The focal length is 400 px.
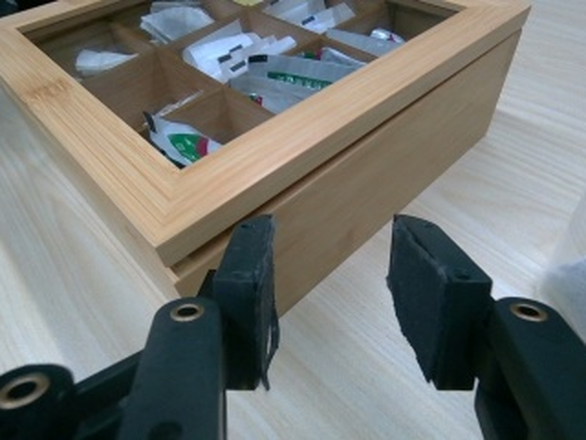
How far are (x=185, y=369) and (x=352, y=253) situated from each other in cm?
17.3

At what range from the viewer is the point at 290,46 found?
0.755ft

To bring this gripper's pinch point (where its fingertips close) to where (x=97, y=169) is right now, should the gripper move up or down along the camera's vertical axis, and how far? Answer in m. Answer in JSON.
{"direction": "up", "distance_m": 0.024}

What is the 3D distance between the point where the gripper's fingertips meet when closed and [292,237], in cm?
5.4

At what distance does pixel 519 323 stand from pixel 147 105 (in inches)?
9.51

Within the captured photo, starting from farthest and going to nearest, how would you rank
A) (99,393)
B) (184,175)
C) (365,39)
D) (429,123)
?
(365,39) → (429,123) → (184,175) → (99,393)

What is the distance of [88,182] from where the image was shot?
157 mm

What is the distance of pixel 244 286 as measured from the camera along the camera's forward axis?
67 millimetres

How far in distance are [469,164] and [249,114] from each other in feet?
0.496

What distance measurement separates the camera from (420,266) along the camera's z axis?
8.2cm

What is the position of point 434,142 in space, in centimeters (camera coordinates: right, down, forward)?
(7.8, -4.3, 21.7)

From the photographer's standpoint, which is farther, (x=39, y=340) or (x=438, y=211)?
(x=438, y=211)

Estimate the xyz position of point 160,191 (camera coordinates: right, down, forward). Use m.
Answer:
(-0.043, -0.009, 0.130)

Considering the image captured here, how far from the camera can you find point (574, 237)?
154 millimetres

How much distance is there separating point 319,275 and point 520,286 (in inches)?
4.00

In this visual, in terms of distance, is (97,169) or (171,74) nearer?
(97,169)

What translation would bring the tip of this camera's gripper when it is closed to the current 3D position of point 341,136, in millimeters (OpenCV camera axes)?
(8, -38, 38)

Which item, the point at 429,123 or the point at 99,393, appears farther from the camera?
the point at 429,123

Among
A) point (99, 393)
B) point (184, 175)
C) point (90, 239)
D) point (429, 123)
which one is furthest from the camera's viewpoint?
point (90, 239)

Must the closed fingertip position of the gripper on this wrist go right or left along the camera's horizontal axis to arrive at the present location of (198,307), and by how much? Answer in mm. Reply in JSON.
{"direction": "left", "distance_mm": 26}

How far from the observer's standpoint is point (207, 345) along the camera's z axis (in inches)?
2.29

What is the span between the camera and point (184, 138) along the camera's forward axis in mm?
183

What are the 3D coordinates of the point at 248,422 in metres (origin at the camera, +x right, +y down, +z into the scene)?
(-0.019, 0.086, 0.168)

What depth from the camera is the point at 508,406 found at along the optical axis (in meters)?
0.067

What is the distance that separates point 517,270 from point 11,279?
27.9 centimetres

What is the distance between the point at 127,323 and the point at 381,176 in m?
0.148

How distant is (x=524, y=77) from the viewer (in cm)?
31.7
